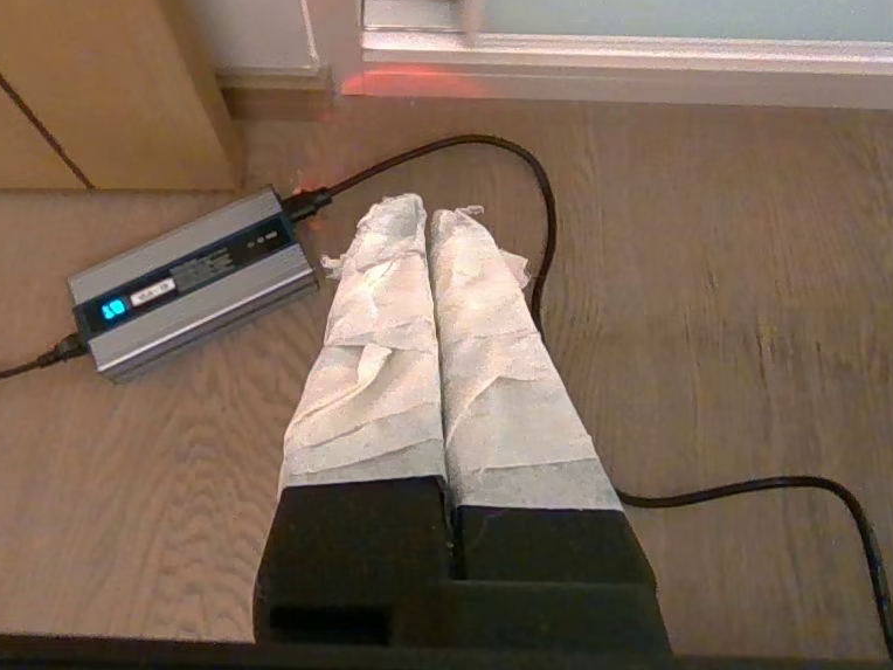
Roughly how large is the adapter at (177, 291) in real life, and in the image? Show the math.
True span: about 22.8 cm
Endpoints: (80, 336), (296, 238)
Apparent span = sqrt((296 - 80)^2 + (336 - 238)^2) = 237 px
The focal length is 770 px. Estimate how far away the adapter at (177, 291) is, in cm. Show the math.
Depth = focal length * true span / apparent span = 770 * 22.8 / 237 = 74.1 cm
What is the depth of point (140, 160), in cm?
76.4
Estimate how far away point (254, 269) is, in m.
0.750
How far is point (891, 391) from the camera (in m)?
0.716
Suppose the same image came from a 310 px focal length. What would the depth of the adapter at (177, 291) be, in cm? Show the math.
Depth = focal length * true span / apparent span = 310 * 22.8 / 237 = 29.8 cm
